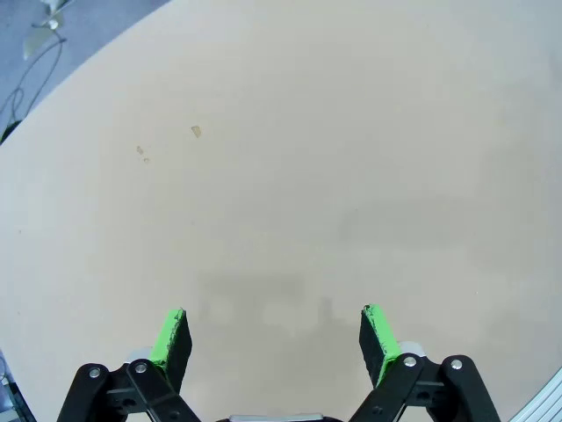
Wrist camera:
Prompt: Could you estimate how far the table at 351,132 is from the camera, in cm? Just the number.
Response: 26.0

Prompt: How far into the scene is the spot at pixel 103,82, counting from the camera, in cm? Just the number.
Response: 30.2

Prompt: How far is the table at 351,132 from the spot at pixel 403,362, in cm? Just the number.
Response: 20.8

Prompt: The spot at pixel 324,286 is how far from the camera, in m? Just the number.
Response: 0.244

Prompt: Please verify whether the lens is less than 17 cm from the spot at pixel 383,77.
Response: No.

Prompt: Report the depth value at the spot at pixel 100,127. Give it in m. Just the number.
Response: 0.292

